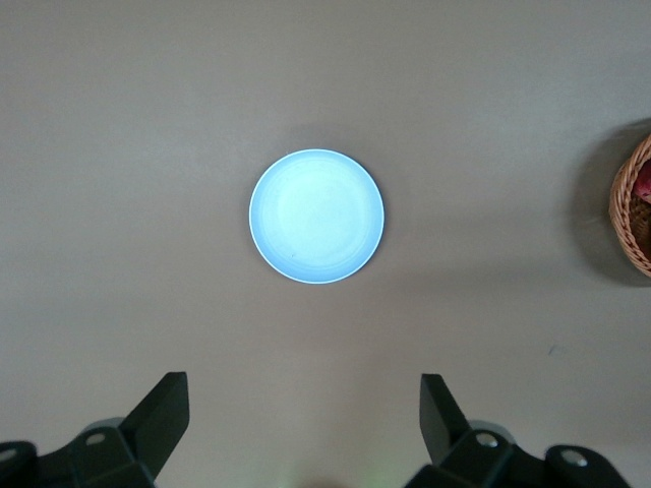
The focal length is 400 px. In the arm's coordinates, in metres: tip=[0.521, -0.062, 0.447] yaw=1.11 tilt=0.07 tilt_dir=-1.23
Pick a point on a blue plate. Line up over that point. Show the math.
Blue plate: pixel (315, 210)
Spot straight below the gripper: (335, 249)
Gap right in the image: about -0.029 m
Gap up in the image: about 0.059 m
Image right, in the arm's axes = (cos(yaw), sin(yaw)) = (cos(1.11), sin(1.11)) = (0.445, 0.896)
Image up, in the arm's axes = (-sin(yaw), cos(yaw)) = (-0.896, 0.445)
Move = gap right * image right + gap up * image up = -0.029 * (0.445, 0.896) + 0.059 * (-0.896, 0.445) = (-0.066, 0.000) m
Target = tip + move = (0.521, -0.062) + (-0.066, 0.000) = (0.455, -0.062) m
Distance to move = sqrt((-0.066)^2 + 0.000^2) = 0.066 m
Lined up before the move (within 0.02 m)? 0.066 >= 0.02, so no
